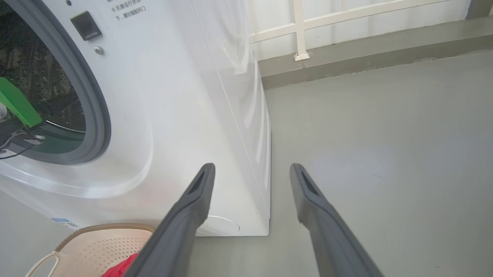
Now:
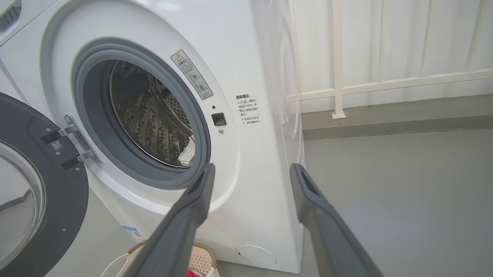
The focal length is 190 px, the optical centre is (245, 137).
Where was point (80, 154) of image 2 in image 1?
out of view
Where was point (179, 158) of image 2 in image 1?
hidden
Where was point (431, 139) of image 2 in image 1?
[398, 72]
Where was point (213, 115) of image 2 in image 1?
[74, 20]
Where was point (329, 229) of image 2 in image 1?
on the gripper
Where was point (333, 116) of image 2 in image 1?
[296, 58]
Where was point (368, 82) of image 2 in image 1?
[331, 13]
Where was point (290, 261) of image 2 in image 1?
[254, 224]
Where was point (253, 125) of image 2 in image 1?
[136, 20]
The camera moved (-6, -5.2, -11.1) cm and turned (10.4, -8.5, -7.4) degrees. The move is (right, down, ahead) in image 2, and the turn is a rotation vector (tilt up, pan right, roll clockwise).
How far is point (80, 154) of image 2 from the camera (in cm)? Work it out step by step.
In image 1: out of view, so can't triangulate
Depth by eye ~ 44.1 cm
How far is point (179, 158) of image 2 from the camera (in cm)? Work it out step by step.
In image 1: hidden, so can't triangulate
Depth by eye ~ 54.0 cm
